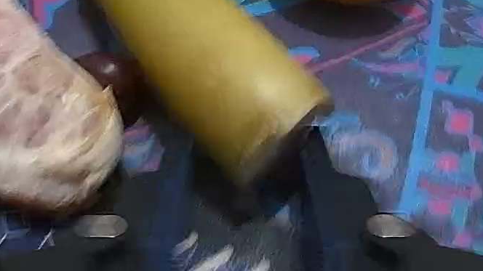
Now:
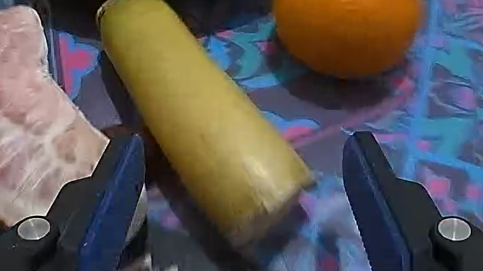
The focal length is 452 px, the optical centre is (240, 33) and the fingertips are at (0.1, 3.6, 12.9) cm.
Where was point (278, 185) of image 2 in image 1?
[294, 105]
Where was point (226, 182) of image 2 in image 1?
[227, 108]
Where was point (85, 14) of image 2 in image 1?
out of view
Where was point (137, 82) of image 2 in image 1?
[118, 5]
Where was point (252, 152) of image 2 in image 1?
[257, 73]
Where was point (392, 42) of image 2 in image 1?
out of view
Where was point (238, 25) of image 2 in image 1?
out of view
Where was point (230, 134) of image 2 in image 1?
[228, 56]
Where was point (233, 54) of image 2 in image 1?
out of view
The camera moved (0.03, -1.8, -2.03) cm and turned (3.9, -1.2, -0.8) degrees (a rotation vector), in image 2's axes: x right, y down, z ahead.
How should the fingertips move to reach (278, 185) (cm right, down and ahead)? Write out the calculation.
In image 1: (294, 105)
Lens distortion: too large to triangulate
Depth by eye ~ 11.3 cm
Right of the camera ~ 1.0 cm
Down from the camera ~ 4.0 cm
Offset = (right, down, depth) - fingertips = (1.0, 4.0, 11.3) - (0.1, 3.6, 12.9) = (0.9, 0.4, -1.6) cm
Between the fingers? yes
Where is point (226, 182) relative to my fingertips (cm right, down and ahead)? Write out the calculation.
In image 1: (227, 108)
Lens distortion: too large to triangulate
Depth by eye ~ 11.7 cm
Right of the camera = (x - centre x) * depth / focal length = (226 - 240) * 11.7 / 452 = -0.4 cm
Down from the camera = (y - centre y) * depth / focal length = (182 - 33) * 11.7 / 452 = 3.9 cm
Offset = (right, down, depth) - fingertips = (-0.4, 3.9, 11.7) - (0.1, 3.6, 12.9) = (-0.5, 0.3, -1.2) cm
Between the fingers? yes
